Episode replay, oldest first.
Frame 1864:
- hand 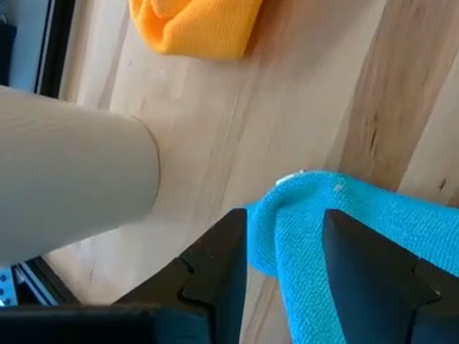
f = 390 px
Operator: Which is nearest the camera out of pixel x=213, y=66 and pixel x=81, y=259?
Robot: Pixel x=213, y=66
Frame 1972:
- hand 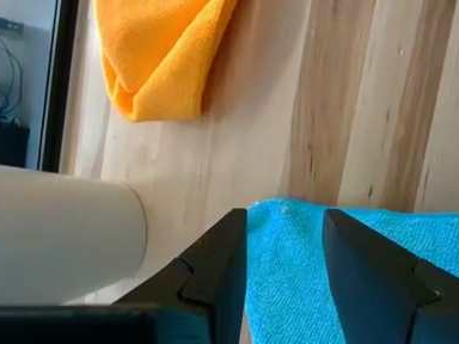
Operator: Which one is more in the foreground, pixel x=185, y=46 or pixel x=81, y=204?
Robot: Pixel x=185, y=46
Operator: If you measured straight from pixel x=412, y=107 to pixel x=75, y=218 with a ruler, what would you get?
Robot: ~9.7 inches
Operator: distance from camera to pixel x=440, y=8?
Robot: ~7.4 inches
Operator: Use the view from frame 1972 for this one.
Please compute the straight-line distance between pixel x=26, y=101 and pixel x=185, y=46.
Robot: ~108.8 inches
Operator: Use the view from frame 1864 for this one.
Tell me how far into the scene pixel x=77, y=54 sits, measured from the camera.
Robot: ~15.5 inches
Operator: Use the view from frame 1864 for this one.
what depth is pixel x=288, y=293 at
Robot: ~7.4 inches
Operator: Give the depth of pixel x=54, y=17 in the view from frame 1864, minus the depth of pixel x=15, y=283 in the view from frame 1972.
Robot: 4.9 inches
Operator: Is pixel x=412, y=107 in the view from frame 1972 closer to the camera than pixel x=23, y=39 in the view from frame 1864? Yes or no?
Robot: Yes
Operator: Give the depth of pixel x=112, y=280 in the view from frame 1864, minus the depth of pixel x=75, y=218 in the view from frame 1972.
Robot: 2.8 inches
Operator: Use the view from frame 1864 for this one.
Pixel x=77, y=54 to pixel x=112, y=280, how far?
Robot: ~8.8 inches
